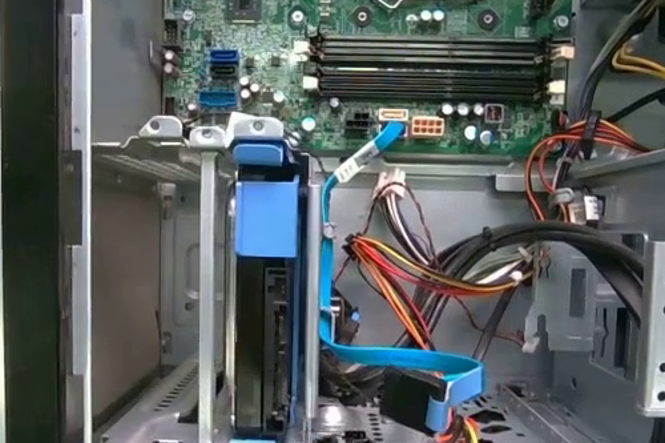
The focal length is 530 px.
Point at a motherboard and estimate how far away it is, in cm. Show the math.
Position in the image: (343, 36)
Edge pixels: (162, 46), (569, 46)
Apparent size = 569 - 162 = 407 px
Physical size ≈ 23.6 cm
Depth = focal length × physical size / apparent size = 530 × 23.6 / 407 = 30.7 cm
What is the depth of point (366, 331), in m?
0.339
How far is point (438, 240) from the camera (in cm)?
33.4
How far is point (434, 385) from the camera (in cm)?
13.2
